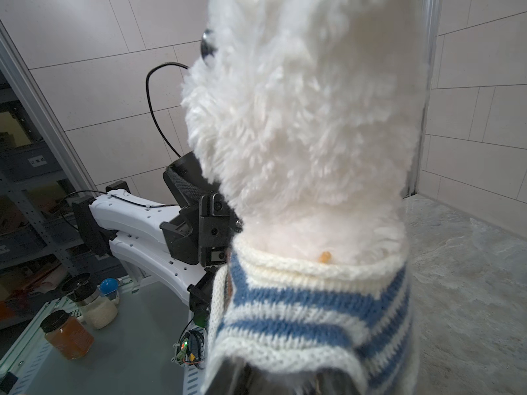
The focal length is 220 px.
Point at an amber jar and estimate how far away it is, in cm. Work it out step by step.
Location: (67, 335)
Opposite edges: (48, 316), (85, 353)
Size in pixels = √((85 − 48)² + (353 − 316)²) = 52 px
Real size ≈ 11.2 cm
Depth = focal length × real size / size in pixels = 220 × 11.2 / 52 = 47.4 cm
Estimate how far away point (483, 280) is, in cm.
48.3
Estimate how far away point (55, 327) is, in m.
0.463
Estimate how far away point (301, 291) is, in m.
0.073
